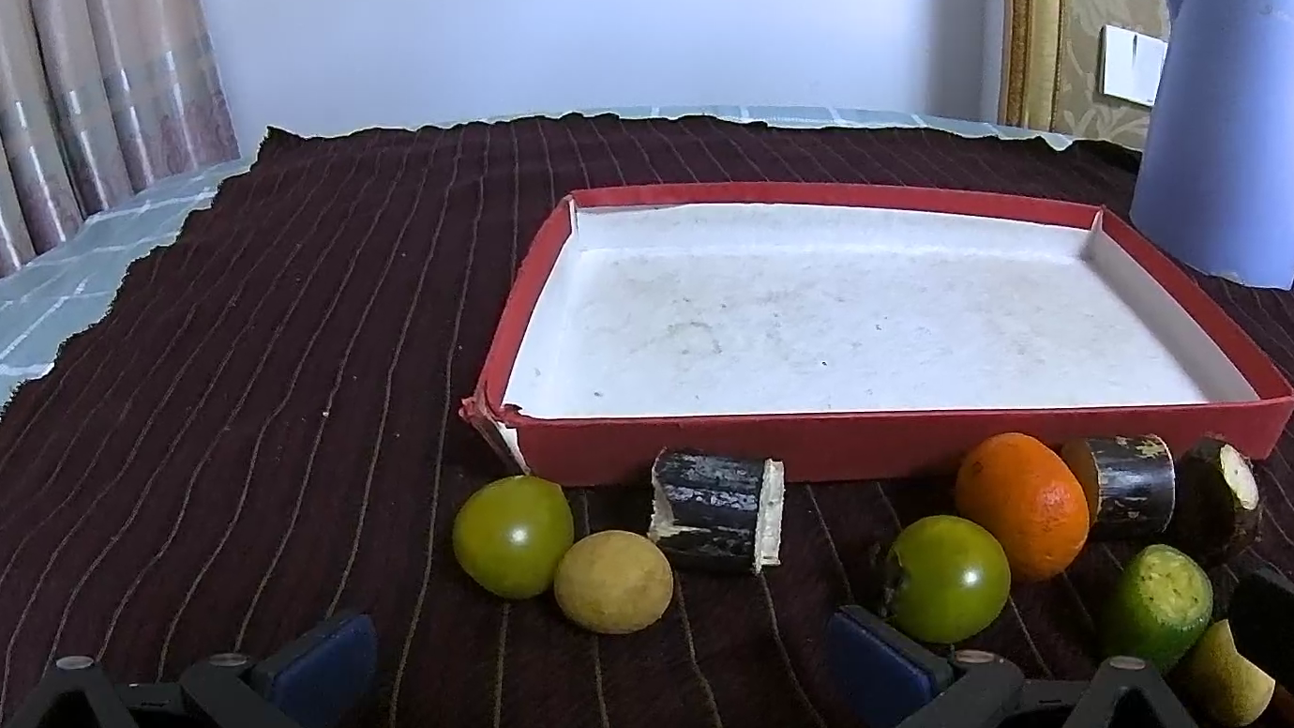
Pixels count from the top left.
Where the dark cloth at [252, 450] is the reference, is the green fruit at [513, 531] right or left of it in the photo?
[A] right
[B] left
[A]
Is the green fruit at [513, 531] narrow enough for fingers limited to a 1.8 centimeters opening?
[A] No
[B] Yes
[A]
